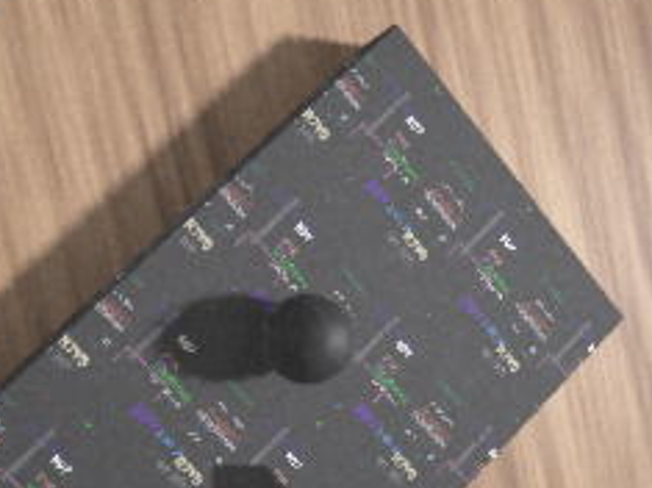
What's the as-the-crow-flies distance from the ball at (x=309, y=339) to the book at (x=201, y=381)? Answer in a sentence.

Between the ball at (x=309, y=339) and the book at (x=201, y=381), the distance is 1.7 inches.

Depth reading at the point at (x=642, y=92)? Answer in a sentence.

From the viewpoint of this photo, the point at (x=642, y=92) is 12.8 inches away.

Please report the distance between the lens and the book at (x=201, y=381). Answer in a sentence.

The z-distance from the camera to the book at (x=201, y=381) is 8.6 inches.

